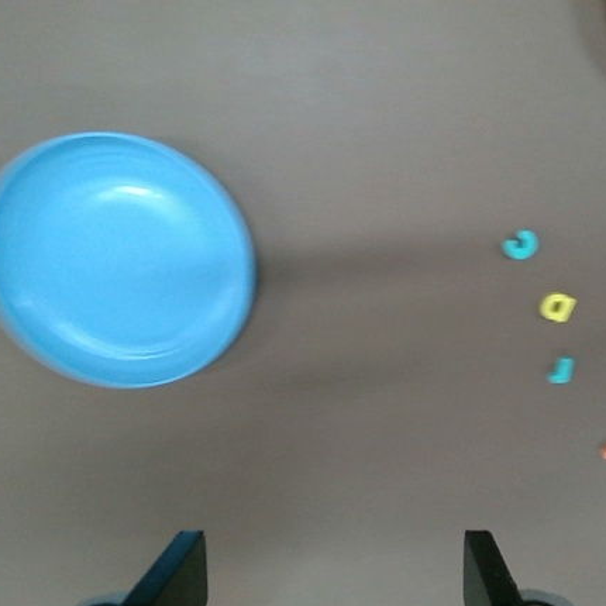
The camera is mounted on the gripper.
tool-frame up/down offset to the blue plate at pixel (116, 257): up by 0.108 metres
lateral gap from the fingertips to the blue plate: left by 0.192 metres
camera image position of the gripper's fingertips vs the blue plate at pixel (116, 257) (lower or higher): lower
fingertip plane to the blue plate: 0.279 metres
